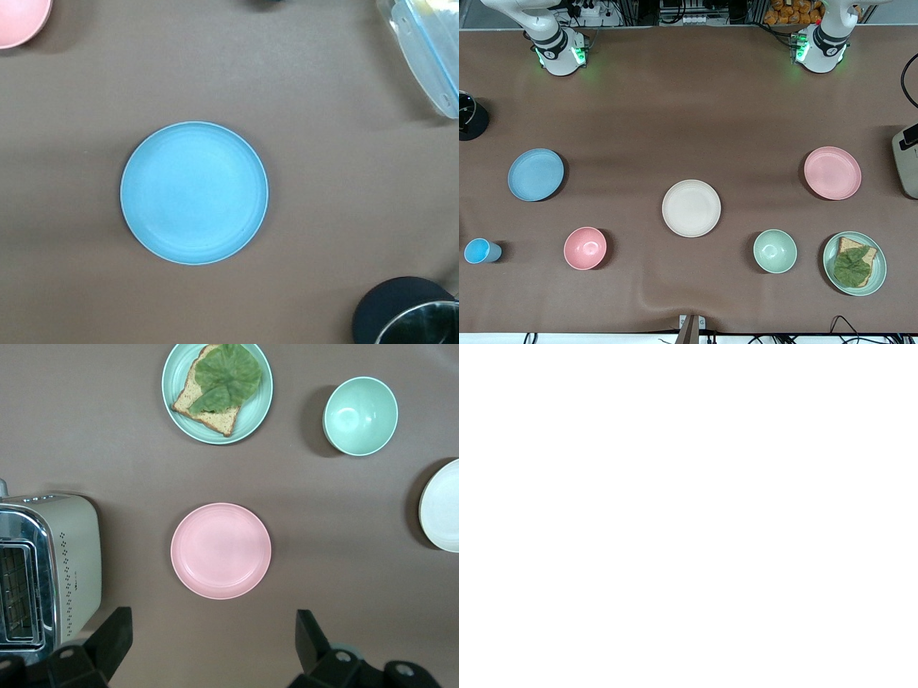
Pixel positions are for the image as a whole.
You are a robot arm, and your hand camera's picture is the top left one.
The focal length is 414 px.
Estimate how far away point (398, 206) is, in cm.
59.4
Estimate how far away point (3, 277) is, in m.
0.610
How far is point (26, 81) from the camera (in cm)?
54.4
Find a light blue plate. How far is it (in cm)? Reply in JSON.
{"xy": [193, 193], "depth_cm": 58.3}
